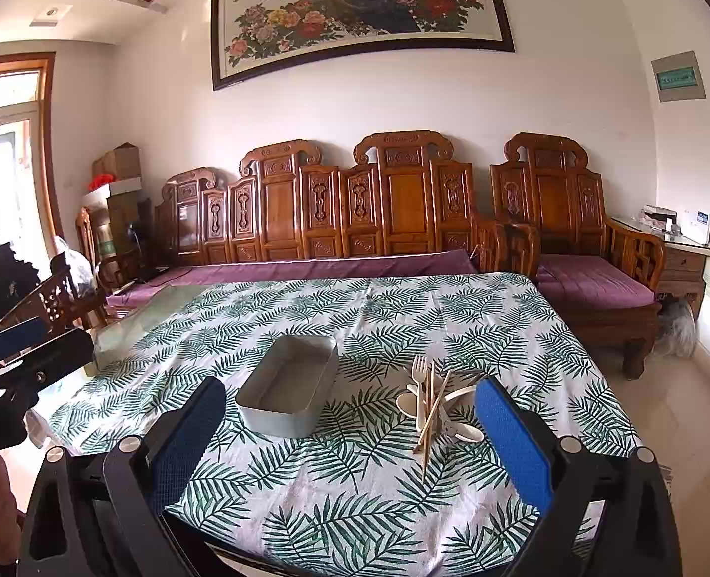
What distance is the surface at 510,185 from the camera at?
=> Roughly 138.7 cm
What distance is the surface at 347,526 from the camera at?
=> Roughly 26.9 cm
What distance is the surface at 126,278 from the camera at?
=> Roughly 159.8 cm
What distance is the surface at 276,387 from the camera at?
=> Roughly 51.8 cm
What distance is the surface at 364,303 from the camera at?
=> Roughly 81.1 cm
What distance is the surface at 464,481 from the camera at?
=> Roughly 30.6 cm
